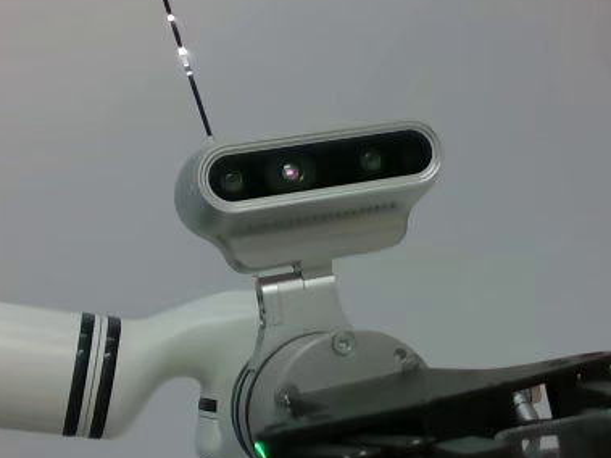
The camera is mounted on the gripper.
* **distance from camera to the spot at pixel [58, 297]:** 0.818 meters
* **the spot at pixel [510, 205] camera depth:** 0.859 meters
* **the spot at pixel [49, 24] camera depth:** 0.819 meters
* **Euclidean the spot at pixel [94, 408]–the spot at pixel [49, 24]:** 0.451 meters
